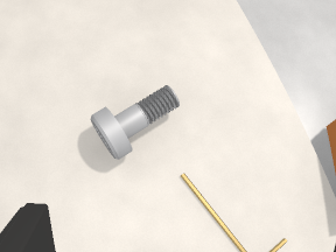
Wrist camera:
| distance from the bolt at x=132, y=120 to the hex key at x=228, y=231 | 0.086 m |
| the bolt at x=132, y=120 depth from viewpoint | 0.216 m |
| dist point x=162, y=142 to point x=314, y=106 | 0.111 m |
